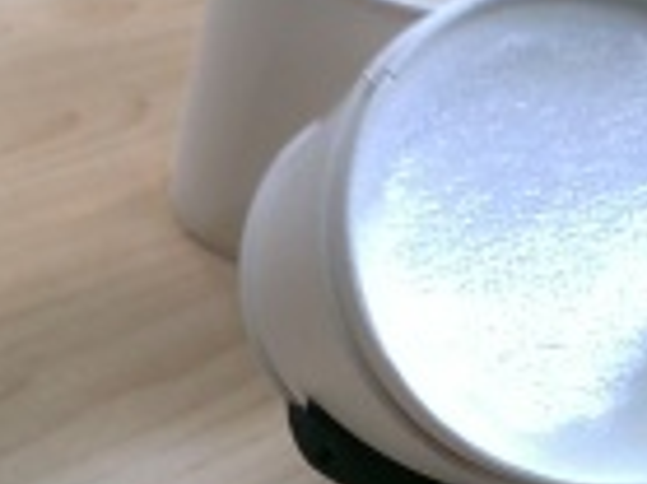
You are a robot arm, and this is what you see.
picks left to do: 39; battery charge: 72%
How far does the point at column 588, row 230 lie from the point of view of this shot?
15.3 centimeters

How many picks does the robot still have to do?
39 picks

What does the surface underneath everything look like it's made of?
It looks like light-coloured wood, or something with a wood-grain finish.

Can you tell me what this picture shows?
It is a blurry close-up of a pale, rounded object with a bright, shiny circular face, with another pale, smooth-sided object behind it.

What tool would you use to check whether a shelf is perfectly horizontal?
A spirit level

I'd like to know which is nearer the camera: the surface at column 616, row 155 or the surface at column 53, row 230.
The surface at column 616, row 155

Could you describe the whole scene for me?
A pale round object with a glossy, brightly lit face fills the right side, with a dark piece at its lower edge. Behind it stands another pale object with smooth sides. Both appear over a light surface with a wood-grain pattern, and the image is quite blurry.

